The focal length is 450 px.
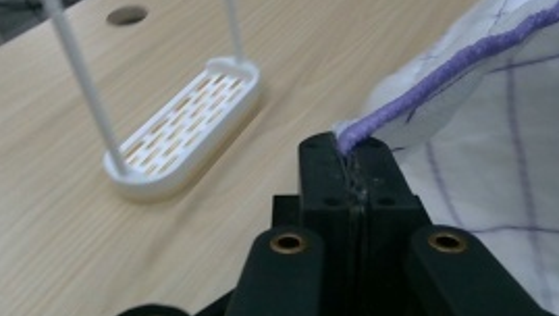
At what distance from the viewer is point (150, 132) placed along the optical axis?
0.389 meters

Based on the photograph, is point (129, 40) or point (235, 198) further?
point (129, 40)

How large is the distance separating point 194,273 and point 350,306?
9.48 inches

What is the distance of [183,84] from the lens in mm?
451

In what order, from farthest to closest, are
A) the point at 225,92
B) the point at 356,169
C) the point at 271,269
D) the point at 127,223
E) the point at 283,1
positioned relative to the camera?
1. the point at 283,1
2. the point at 225,92
3. the point at 127,223
4. the point at 356,169
5. the point at 271,269

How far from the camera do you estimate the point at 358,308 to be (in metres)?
0.085

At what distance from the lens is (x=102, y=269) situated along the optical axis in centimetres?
31.6

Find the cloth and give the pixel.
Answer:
[528,107]

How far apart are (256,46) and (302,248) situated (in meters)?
0.442

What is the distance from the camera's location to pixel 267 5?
55.1 cm

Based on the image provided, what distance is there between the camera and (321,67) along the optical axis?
45.9cm

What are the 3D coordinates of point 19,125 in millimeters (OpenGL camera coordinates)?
(-237, 30, -423)

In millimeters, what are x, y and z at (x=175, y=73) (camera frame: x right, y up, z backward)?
(-106, 86, -465)

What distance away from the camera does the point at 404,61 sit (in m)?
0.458

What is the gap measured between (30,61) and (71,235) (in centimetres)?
25.6

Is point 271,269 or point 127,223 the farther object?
point 127,223

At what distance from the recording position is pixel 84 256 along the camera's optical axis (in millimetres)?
323
